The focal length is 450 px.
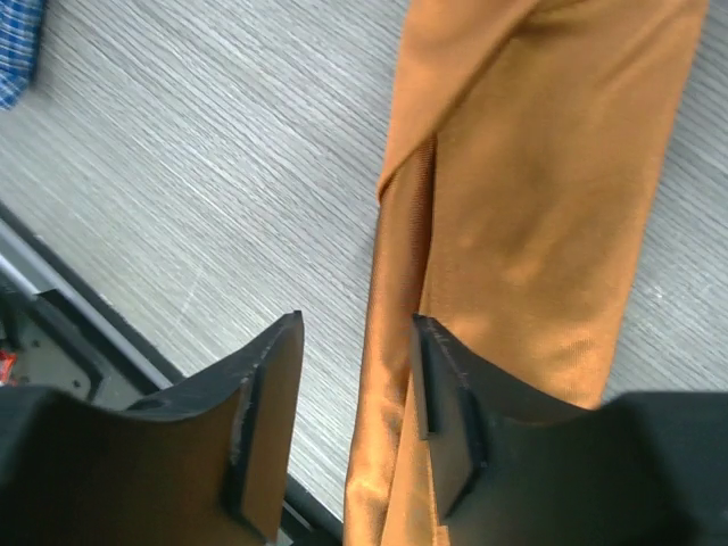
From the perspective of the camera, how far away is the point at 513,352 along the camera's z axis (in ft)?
0.53

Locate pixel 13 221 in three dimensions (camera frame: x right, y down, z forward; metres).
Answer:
(-0.224, -0.033, 0.280)

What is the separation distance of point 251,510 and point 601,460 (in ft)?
0.23

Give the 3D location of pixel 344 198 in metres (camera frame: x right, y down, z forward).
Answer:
(-0.009, -0.031, 0.186)

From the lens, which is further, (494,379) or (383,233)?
(383,233)

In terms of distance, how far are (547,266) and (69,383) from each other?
12.09 inches

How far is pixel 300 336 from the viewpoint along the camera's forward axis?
0.15 metres

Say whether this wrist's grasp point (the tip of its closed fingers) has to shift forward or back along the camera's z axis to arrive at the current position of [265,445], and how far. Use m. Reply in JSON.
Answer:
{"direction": "back", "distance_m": 0.052}

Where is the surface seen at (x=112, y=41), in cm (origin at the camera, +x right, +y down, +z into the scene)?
(-11.9, -10.9, 20.8)

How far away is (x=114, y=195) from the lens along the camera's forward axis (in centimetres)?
23.8

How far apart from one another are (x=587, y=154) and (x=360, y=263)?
0.10m

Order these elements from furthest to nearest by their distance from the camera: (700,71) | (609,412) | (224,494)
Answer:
(700,71), (224,494), (609,412)

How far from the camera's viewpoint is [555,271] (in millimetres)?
149

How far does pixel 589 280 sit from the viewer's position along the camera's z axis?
0.15 meters

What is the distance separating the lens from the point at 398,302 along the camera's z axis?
0.17m

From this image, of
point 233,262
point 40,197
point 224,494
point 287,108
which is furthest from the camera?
point 40,197

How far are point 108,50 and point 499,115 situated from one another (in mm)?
187

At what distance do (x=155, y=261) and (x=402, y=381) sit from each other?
0.492ft

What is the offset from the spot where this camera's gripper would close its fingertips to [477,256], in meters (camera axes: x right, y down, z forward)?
(0.042, -0.024, 0.009)

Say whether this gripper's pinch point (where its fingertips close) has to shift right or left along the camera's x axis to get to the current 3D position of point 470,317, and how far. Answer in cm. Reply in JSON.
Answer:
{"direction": "right", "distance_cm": 4.1}

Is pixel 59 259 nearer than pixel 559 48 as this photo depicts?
No

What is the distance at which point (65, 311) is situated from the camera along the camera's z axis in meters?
0.29

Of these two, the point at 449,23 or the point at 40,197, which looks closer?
the point at 449,23

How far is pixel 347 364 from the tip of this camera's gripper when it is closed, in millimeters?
66

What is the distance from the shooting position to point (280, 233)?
20.3cm

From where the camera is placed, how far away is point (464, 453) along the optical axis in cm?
8.0
